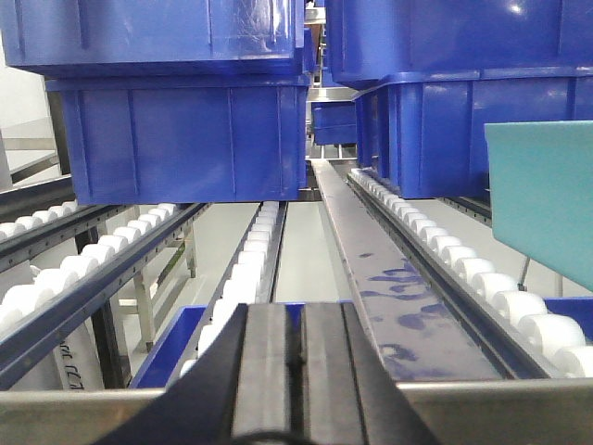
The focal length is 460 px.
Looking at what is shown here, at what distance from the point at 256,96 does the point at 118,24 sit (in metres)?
0.185

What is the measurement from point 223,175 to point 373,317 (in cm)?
43.7

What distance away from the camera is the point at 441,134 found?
606 millimetres

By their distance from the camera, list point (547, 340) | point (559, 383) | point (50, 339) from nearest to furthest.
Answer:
point (559, 383), point (547, 340), point (50, 339)

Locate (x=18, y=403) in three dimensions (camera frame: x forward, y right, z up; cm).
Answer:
(15.6, -9.0, -6.8)

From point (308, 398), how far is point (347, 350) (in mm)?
16

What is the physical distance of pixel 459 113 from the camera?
0.599 meters

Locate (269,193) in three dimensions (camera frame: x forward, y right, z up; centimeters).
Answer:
(65.2, -2.2, 1.3)

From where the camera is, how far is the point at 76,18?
530 mm

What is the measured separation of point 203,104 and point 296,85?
126 mm

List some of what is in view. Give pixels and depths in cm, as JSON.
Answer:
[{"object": "flat metal divider", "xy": [389, 288], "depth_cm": 27.3}, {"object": "pale blue bin", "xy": [542, 198], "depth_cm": 35.5}, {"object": "dark blue bin", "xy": [186, 139], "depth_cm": 62.8}]

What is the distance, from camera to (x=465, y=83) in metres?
0.592

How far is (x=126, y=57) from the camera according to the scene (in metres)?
0.532

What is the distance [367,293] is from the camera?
269 mm

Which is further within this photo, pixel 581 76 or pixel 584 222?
pixel 581 76

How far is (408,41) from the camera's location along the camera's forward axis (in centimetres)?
66.7

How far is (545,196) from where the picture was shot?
352 millimetres
